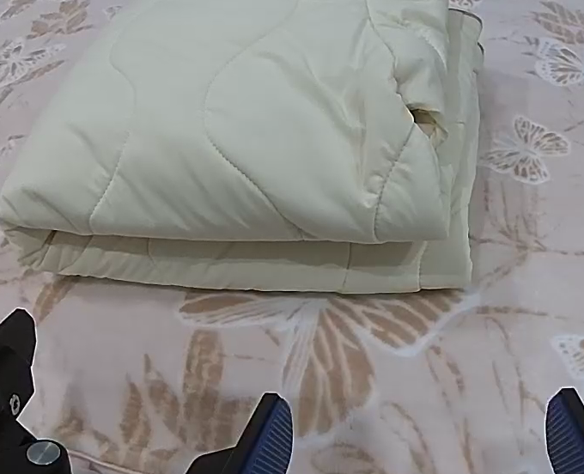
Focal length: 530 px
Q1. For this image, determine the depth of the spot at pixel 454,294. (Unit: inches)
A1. Roughly 10.8 in.

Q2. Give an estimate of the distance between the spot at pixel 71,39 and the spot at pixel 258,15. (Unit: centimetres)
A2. Best guess: 38.8 cm.

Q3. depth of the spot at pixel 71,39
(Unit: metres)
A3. Somewhere near 0.549 m.

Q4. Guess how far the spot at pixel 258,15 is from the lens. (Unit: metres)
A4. I'd say 0.264 m.

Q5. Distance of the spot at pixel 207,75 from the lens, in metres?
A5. 0.247 m or so.

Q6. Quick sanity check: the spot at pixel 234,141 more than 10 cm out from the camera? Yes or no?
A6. Yes.

